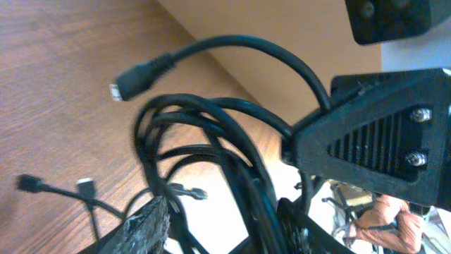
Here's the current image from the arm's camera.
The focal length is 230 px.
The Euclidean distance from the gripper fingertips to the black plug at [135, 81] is 76 mm.
